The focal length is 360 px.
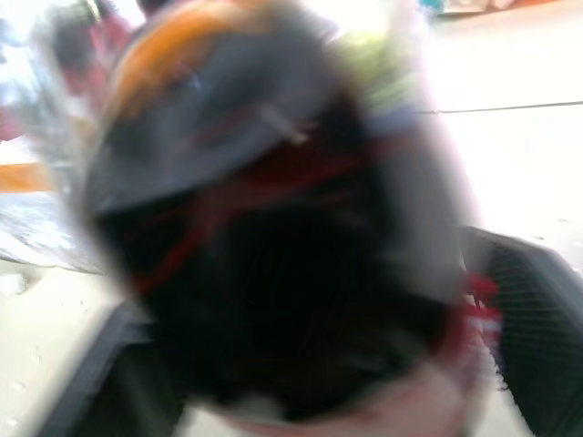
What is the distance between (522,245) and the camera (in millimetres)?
70

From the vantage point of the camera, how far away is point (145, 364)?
0.07 meters

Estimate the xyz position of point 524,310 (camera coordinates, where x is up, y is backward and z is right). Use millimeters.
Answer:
(-17, -66, 44)

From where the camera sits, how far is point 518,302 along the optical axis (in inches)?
2.66

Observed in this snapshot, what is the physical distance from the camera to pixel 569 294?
60 mm

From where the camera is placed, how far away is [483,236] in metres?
0.08

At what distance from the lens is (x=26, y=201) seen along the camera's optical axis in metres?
0.16

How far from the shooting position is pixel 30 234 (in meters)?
0.19

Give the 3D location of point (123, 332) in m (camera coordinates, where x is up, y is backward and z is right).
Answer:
(-0.021, -0.064, -0.029)

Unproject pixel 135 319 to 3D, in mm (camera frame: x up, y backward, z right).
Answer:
(-19, -67, -29)

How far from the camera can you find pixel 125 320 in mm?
66

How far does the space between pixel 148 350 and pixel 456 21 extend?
0.34 meters

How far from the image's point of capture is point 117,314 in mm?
67

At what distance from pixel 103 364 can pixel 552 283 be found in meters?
0.08
